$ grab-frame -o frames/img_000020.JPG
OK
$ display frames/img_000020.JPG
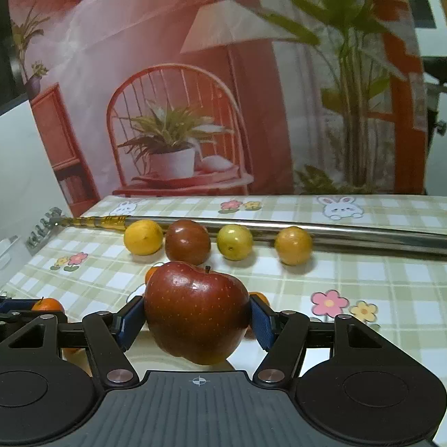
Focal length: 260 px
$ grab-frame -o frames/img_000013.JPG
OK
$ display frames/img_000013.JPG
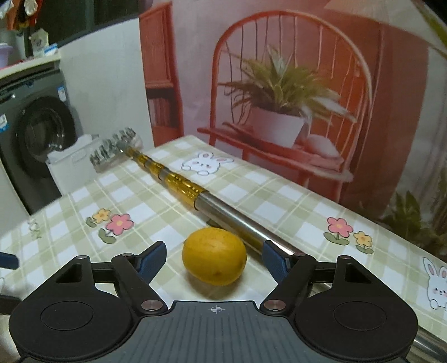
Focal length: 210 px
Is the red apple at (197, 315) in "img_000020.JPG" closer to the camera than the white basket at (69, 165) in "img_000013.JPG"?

Yes

